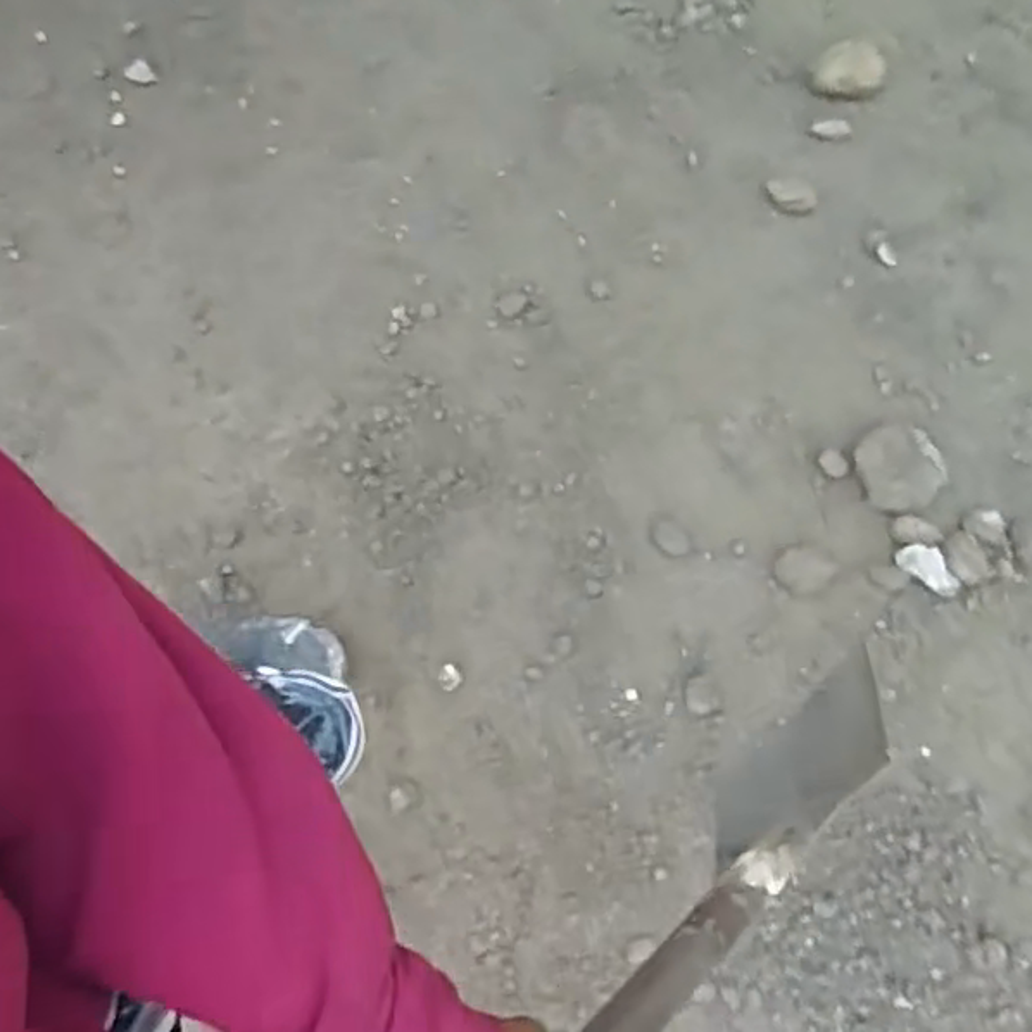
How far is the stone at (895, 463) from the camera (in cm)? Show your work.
Edges: (854, 468), (947, 468)
True span ≈ 12.2 cm
Span in the image = 947 − 854 = 93 px
Focal length ≈ 1020 px
Distance from the camera = focal length × true span / span in the image = 1020 × 12.2 / 93 = 133.8 cm
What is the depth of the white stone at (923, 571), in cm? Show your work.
Edges: (899, 549), (959, 591)
True span ≈ 9.4 cm
Span in the image = √((959 − 899)² + (591 − 549)²) = 73 px
Distance from the camera = focal length × true span / span in the image = 1020 × 9.4 / 73 = 131.3 cm
